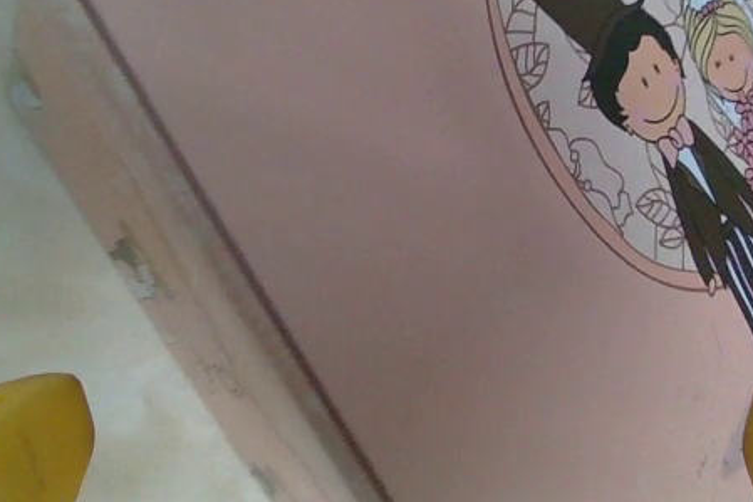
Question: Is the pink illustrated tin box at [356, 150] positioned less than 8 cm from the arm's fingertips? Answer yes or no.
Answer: Yes

